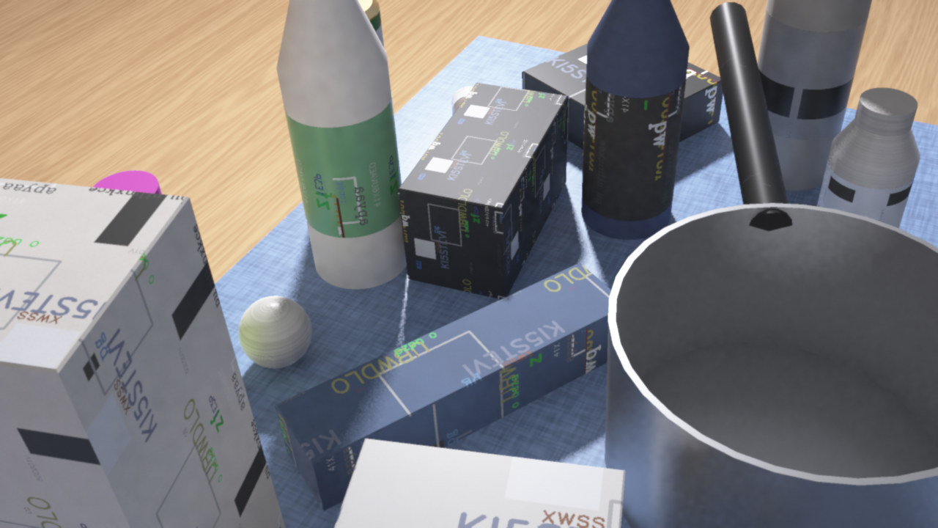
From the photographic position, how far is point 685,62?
54.1 cm

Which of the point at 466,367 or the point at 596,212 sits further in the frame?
the point at 596,212

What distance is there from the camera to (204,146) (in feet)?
6.678

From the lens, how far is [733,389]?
499 mm

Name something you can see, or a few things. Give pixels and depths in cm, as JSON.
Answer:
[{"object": "bottle", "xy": [873, 158], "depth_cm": 52.5}]

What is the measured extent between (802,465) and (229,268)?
1.393 m

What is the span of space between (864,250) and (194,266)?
1.057 ft

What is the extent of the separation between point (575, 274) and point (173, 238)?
10.74 inches

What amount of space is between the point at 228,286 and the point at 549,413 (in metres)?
0.221

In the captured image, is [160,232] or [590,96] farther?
[590,96]

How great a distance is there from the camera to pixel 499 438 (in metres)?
0.487

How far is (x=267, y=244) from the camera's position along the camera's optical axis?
61.9 centimetres

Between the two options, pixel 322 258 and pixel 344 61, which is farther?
pixel 322 258

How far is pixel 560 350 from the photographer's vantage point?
0.492 meters

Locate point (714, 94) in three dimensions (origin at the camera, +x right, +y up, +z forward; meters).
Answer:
(0.177, 0.121, 0.684)

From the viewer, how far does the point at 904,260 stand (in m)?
0.453

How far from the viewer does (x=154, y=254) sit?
29.0cm

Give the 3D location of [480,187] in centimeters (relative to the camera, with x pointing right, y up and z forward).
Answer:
(0.6, 4.3, 53.8)
